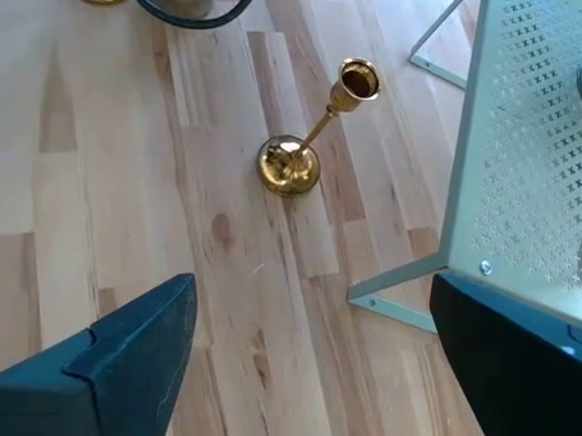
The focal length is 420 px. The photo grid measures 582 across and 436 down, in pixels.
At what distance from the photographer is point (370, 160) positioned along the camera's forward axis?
463mm

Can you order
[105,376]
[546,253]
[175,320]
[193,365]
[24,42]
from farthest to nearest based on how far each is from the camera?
[24,42] > [193,365] > [546,253] > [175,320] > [105,376]

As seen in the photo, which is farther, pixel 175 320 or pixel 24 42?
pixel 24 42

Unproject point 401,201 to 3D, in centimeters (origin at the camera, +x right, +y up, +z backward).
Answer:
(12.1, 1.8, -46.0)

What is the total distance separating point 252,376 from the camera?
1.182 ft

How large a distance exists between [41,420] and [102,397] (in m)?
0.01

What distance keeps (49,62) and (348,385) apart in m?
0.41

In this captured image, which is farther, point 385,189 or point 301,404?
point 385,189

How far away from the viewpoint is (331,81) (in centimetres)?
47.8

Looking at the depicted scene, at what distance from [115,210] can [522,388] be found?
353mm

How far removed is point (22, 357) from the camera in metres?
0.31

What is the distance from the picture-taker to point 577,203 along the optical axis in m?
0.33

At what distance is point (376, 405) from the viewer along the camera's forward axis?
386 mm

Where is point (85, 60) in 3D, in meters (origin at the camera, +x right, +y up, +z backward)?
(-0.199, 0.152, -0.394)

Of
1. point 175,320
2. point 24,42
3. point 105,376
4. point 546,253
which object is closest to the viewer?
point 105,376

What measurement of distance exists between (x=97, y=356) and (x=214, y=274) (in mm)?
316

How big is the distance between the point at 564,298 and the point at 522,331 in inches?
10.63

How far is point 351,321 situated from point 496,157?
19.6cm

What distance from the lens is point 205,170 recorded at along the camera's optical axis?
0.40 metres

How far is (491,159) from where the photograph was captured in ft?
1.02

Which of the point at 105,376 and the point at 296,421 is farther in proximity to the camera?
the point at 296,421

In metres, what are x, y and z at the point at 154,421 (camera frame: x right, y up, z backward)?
(-0.026, -0.039, -0.079)

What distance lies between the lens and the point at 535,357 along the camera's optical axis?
0.232ft
